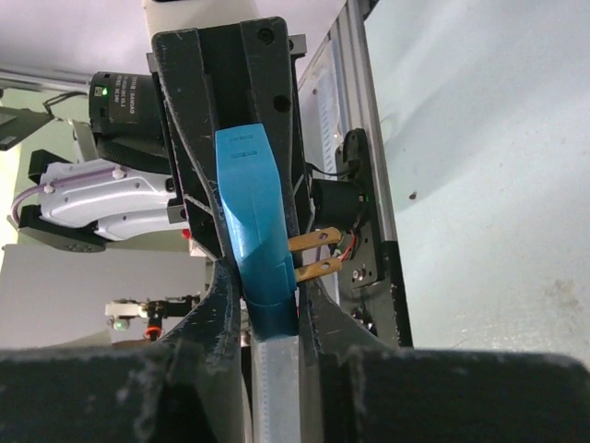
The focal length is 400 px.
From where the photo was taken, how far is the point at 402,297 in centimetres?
43.2

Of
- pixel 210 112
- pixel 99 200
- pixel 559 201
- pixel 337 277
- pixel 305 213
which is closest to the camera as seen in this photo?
pixel 210 112

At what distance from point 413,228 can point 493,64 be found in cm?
16.6

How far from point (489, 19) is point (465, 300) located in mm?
238

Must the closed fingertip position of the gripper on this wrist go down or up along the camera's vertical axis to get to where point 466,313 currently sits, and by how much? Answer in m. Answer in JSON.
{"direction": "down", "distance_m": 0.060}

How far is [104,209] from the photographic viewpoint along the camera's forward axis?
1.375 ft

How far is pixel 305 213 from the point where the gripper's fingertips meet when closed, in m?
0.05

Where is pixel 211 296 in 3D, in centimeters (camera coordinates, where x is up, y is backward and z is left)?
(-2.0, -10.6, 2.3)

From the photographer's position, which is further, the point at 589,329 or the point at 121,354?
the point at 589,329

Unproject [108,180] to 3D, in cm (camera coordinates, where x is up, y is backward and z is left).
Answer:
(4.2, -39.6, 19.1)

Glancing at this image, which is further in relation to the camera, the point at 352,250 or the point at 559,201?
the point at 352,250

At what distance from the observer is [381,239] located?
0.46 m

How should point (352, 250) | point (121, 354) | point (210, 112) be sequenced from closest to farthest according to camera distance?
point (121, 354)
point (210, 112)
point (352, 250)

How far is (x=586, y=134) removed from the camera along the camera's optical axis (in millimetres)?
260

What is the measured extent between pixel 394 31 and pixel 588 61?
249 mm

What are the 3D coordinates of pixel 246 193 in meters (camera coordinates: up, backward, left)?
(0.008, -0.112, 0.014)

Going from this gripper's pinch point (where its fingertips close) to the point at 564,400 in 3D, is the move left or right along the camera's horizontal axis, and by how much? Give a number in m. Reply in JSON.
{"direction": "right", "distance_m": 0.029}

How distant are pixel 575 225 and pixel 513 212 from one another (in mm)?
47

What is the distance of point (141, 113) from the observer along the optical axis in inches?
10.28

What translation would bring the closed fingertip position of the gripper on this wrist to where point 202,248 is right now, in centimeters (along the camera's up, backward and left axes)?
(0.5, -4.4, 3.8)

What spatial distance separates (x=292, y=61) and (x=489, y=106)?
21.0 cm

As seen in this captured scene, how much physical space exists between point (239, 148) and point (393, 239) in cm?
35.8

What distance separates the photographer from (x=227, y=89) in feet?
0.62

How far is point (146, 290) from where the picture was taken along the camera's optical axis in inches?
79.17

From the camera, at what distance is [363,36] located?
0.55 meters

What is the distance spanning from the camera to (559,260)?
0.27 meters

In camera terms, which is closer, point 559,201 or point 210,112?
point 210,112
